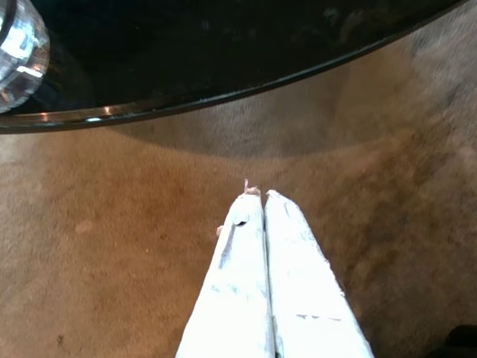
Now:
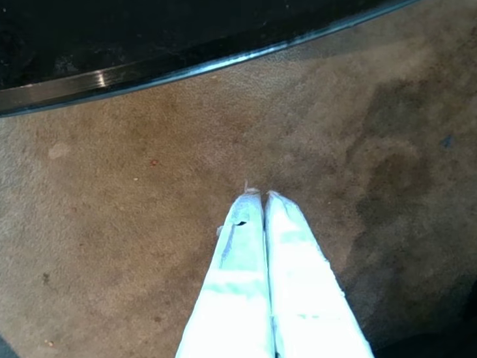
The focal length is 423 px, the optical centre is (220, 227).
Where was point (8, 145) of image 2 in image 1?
[42, 222]
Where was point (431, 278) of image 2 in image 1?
[406, 338]
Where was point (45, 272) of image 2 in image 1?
[61, 334]
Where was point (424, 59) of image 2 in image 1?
[378, 156]
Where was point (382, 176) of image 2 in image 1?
[354, 248]
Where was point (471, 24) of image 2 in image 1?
[410, 132]
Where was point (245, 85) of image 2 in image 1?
[239, 175]
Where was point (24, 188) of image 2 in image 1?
[51, 257]
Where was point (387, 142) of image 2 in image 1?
[355, 220]
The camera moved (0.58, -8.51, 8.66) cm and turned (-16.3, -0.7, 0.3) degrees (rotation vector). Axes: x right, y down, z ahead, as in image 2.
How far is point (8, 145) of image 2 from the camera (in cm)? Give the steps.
In image 1: (42, 222)
Lens distortion: small
With the camera's turn undone = (42, 222) rotated by (16.3, 0.7, -0.3) degrees = (40, 99)
Parallax in y = 99 - 145 = -46 px
Pixels from centre = 99 - 227 = -128 px
Depth = (focal length × move down - pixels from centre × move ahead) / parallax = (423 × (-8.51) - (-128) × 8.66) / (-46) = (-3599.73 - (-1108.48)) / (-46) = -2491.25 / (-46) = 54.2 cm
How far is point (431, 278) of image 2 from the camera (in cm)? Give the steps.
In image 1: (406, 338)
Lens distortion: small
With the camera's turn undone = (406, 338) rotated by (16.3, 0.7, -0.3) degrees = (406, 215)
Parallax in y = 215 - 278 = -63 px
Pixels from centre = 215 - 227 = -12 px
Depth = (focal length × move down - pixels from centre × move ahead) / parallax = (423 × (-8.51) - (-12) × 8.66) / (-63) = (-3599.73 - (-103.92)) / (-63) = -3495.81 / (-63) = 55.5 cm
